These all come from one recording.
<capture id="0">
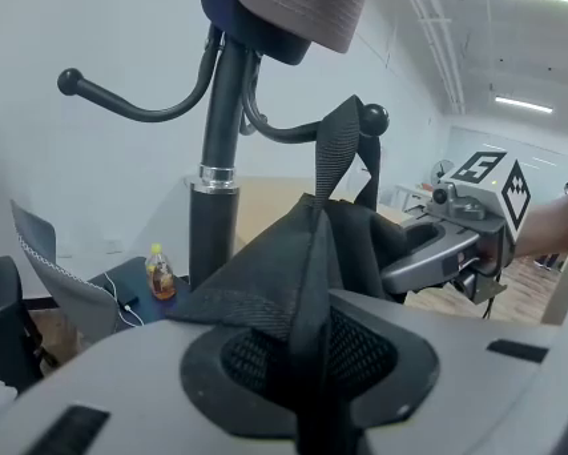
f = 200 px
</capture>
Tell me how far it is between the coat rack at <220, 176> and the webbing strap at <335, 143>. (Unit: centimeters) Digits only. 11.0
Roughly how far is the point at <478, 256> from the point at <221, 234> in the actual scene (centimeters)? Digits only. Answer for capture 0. 25.6
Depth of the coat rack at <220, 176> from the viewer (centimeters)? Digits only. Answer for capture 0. 17.6
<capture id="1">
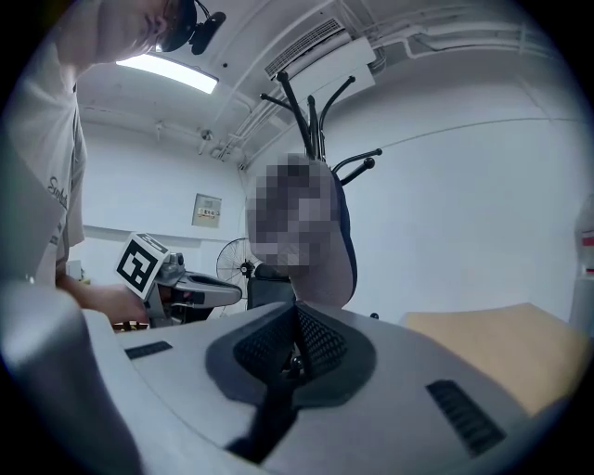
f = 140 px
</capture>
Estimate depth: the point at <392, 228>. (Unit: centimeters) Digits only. 98.3
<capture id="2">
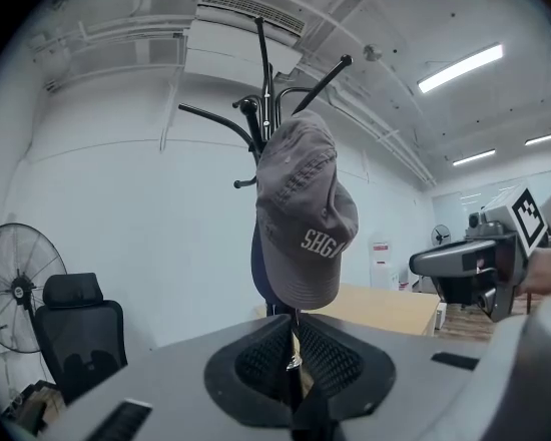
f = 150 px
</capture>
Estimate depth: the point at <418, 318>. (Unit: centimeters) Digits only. 49.4
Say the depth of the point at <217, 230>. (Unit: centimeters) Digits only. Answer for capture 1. 228.3
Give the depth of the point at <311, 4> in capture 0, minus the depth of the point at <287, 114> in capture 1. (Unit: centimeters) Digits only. -168.8
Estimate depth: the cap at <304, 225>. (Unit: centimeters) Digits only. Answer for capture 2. 13.8
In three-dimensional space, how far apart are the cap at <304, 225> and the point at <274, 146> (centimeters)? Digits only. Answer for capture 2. 10.2
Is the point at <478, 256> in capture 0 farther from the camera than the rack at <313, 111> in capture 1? no
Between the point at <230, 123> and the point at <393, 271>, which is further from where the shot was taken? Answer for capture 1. point at <230, 123>
